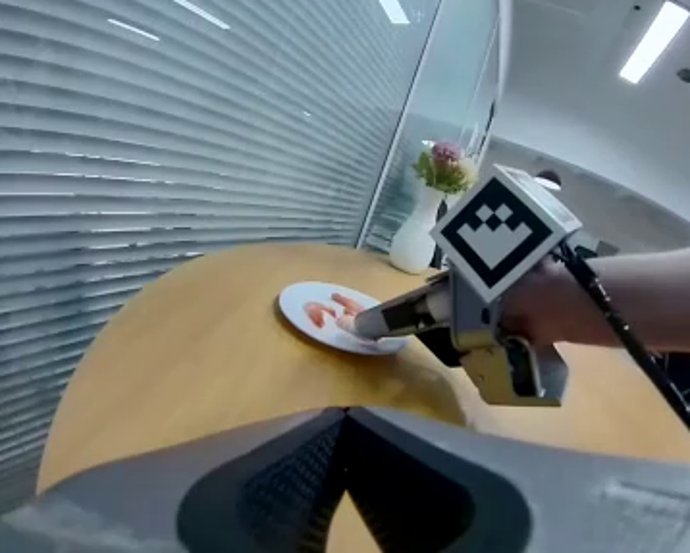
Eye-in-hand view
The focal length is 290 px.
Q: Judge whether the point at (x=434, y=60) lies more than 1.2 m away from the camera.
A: No.
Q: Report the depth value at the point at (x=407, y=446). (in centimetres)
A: The point at (x=407, y=446) sits about 7.7 cm away.
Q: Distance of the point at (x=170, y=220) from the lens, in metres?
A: The point at (x=170, y=220) sits about 0.374 m away.
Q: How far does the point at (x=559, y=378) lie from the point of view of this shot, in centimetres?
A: Its depth is about 18.8 cm.
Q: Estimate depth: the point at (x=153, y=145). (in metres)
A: It's roughly 0.300 m from the lens.
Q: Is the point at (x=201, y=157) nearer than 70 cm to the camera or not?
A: Yes.
